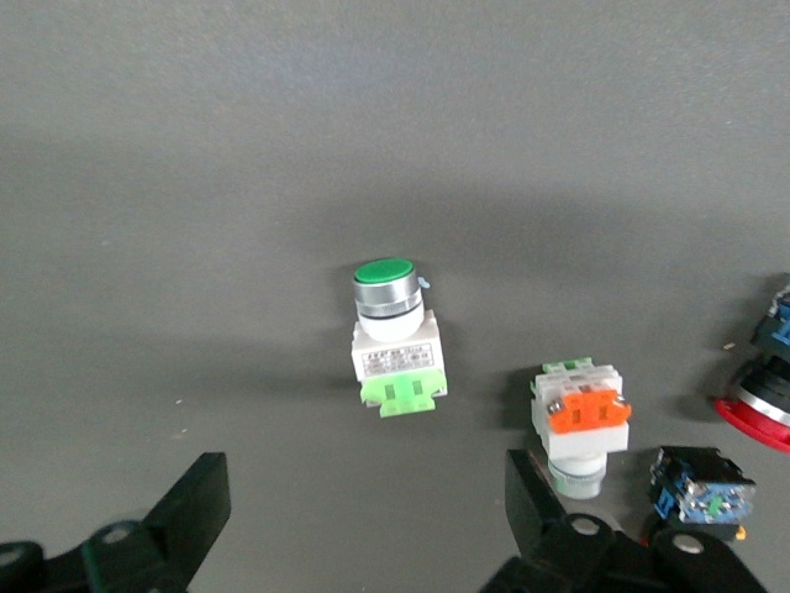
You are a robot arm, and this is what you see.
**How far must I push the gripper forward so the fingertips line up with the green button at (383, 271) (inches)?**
1.6 inches

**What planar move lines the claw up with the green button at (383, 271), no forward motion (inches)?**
Right: 0.2 inches, up: 2.8 inches

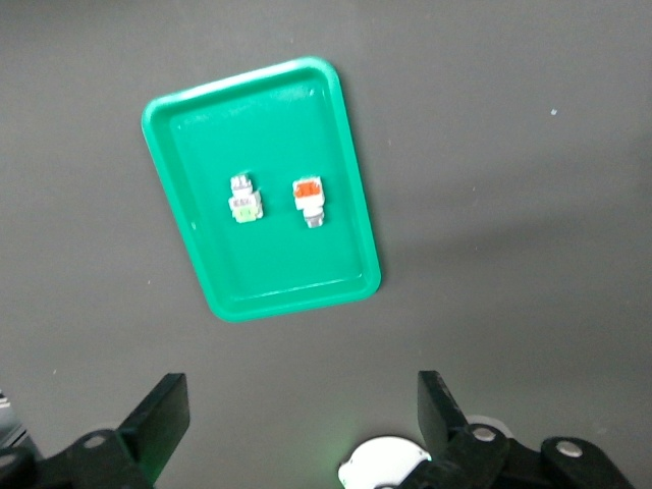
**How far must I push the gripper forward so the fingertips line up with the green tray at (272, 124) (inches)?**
15.0 inches

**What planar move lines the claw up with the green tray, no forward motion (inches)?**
Left: 2.6 inches, up: 7.7 inches

